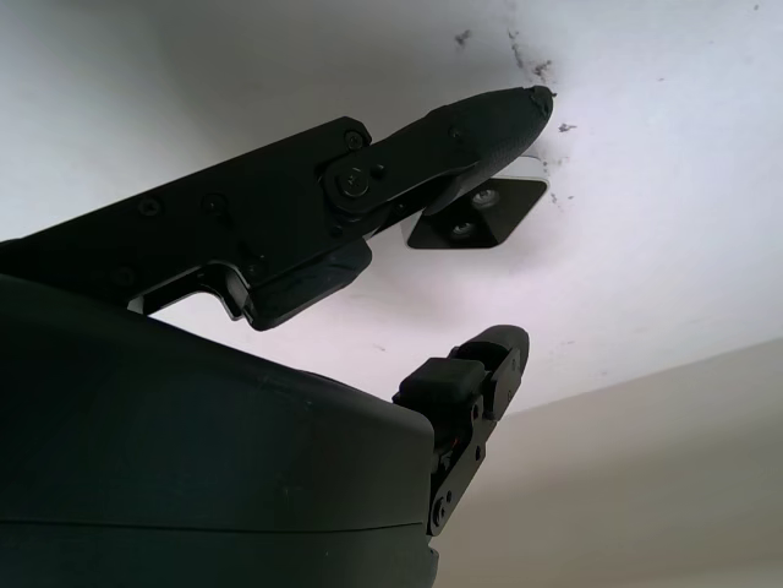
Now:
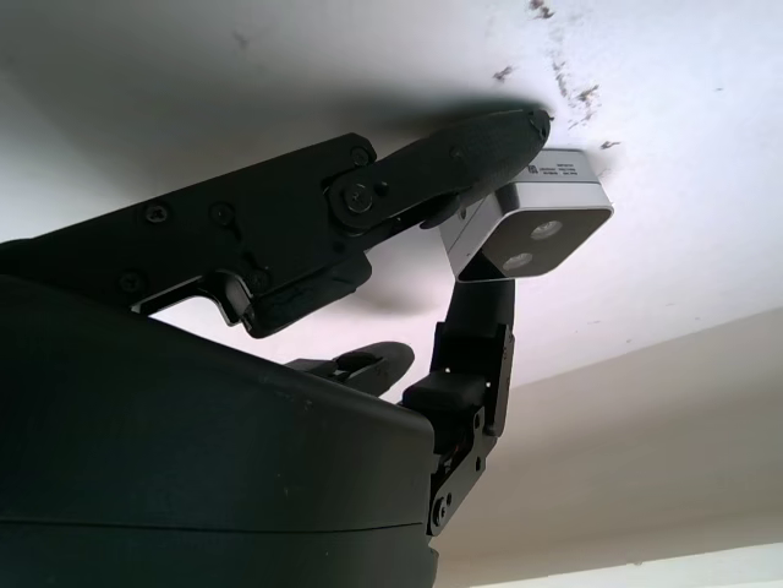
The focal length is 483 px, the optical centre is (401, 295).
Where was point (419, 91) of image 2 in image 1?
[389, 46]
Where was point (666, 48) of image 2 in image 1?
[608, 27]
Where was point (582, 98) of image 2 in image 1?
[538, 72]
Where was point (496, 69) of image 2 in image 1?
[457, 31]
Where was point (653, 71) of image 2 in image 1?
[600, 51]
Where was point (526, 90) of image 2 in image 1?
[486, 57]
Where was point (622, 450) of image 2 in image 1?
[597, 487]
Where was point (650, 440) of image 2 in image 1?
[625, 478]
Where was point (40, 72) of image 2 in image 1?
out of view
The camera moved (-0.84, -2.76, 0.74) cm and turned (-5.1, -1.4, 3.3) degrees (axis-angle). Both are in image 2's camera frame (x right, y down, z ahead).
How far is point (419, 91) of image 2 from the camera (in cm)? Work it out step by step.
Same point in image 1: (389, 46)
Lens distortion: small
With the camera's turn undone = (389, 46) rotated by (5.1, 1.4, -3.3) degrees = (384, -10)
Disparity in y = -10 − 91 = -101 px
Pixels from centre = -10 − 295 = -305 px
Depth = (focal length × move down − pixels from centre × move ahead) / disparity = (483 × (-2.76) − (-305) × 0.74) / (-101) = (-1333.08 − (-225.7)) / (-101) = -1107.38 / (-101) = 11.0 cm
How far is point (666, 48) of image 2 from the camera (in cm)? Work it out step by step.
Same point in image 1: (608, 27)
Lens distortion: small
With the camera's turn undone = (608, 27) rotated by (5.1, 1.4, -3.3) degrees = (616, -49)
Disparity in y = -49 − 48 = -97 px
Pixels from centre = -49 − 295 = -344 px
Depth = (focal length × move down − pixels from centre × move ahead) / disparity = (483 × (-2.76) − (-344) × 0.74) / (-97) = (-1333.08 − (-254.56)) / (-97) = -1078.52 / (-97) = 11.1 cm
